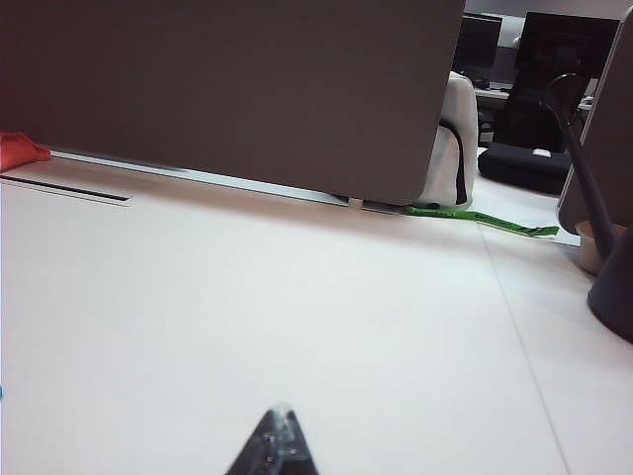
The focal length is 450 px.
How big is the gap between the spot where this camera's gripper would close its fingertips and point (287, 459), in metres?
0.217

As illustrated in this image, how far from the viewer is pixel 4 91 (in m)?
0.742

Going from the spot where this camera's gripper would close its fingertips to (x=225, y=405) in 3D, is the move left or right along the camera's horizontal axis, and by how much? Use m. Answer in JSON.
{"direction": "left", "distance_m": 0.061}

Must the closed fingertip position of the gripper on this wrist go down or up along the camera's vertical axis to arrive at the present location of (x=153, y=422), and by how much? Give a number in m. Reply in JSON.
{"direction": "down", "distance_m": 0.088}

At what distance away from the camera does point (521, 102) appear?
324.6cm

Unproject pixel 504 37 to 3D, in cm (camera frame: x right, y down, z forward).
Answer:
(154.8, -168.6, 383.1)

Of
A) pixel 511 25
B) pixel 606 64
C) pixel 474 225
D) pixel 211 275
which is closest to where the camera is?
pixel 211 275

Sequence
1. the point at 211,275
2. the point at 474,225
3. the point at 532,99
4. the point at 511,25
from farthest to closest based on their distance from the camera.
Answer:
the point at 511,25 > the point at 532,99 > the point at 474,225 > the point at 211,275

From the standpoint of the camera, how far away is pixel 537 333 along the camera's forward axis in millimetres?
458

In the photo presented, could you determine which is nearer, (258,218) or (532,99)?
(258,218)

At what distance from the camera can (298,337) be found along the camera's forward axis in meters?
0.406

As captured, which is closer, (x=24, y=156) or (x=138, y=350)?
(x=138, y=350)

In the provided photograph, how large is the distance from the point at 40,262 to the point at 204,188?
1.000 ft

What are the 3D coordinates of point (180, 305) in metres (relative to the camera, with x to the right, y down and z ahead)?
(-0.135, 0.066, 0.431)

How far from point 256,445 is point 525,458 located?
29.7cm

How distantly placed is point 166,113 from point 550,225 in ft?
2.174

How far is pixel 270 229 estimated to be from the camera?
62.1 cm

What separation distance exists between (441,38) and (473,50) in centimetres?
350.9

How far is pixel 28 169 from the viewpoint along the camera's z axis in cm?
72.0

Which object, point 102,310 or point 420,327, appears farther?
point 420,327

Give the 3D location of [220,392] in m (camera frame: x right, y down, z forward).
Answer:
(-0.076, 0.116, 0.336)

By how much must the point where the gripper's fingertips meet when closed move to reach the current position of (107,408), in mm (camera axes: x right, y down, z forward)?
(-138, 81, 214)

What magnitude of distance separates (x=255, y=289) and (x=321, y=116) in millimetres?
317

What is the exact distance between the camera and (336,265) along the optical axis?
1.786 feet

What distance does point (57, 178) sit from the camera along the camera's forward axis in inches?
27.47

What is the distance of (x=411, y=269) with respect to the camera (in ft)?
1.826

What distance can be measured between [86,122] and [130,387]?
563 mm
